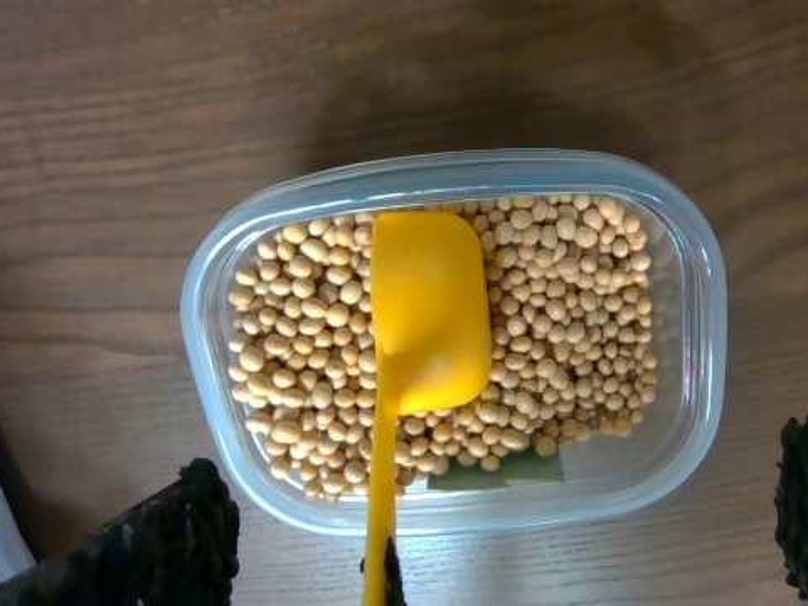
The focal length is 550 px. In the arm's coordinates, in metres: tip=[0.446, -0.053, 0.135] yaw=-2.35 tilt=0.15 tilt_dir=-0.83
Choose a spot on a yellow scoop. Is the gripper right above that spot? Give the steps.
Yellow scoop: pixel (430, 312)
Spot straight below the gripper: (485, 355)
Gap right in the image: about -0.015 m
Gap up in the image: about 0.014 m
Image right, in the arm's axes = (cos(yaw), sin(yaw)) = (cos(-2.35), sin(-2.35)) = (-0.703, -0.711)
Image up, in the arm's axes = (-sin(yaw), cos(yaw)) = (0.711, -0.703)
Move = gap right * image right + gap up * image up = -0.015 * (-0.703, -0.711) + 0.014 * (0.711, -0.703) = (0.020, 0.001) m
Goal = tip + move = (0.446, -0.053) + (0.020, 0.001) = (0.466, -0.052) m
Length of the move = sqrt(0.020^2 + 0.001^2) = 0.02002 m
Lined up (within 0.02 m)? 0.02002 >= 0.02, so no
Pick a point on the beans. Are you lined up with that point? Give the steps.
Beans: pixel (568, 320)
Spot straight below the gripper: (485, 355)
Gap right in the image: about 0.028 m
Gap up in the image: about 0.003 m
Image right, in the arm's axes = (cos(yaw), sin(yaw)) = (cos(-2.35), sin(-2.35)) = (-0.703, -0.711)
Image up, in the arm's axes = (-sin(yaw), cos(yaw)) = (0.711, -0.703)
Move = gap right * image right + gap up * image up = 0.028 * (-0.703, -0.711) + 0.003 * (0.711, -0.703) = (-0.018, -0.022) m
Goal = tip + move = (0.446, -0.053) + (-0.018, -0.022) = (0.428, -0.075) m
Length of the move = sqrt((-0.018)^2 + (-0.022)^2) = 0.028 m
Lined up (within 0.02 m)? 0.028 >= 0.02, so no
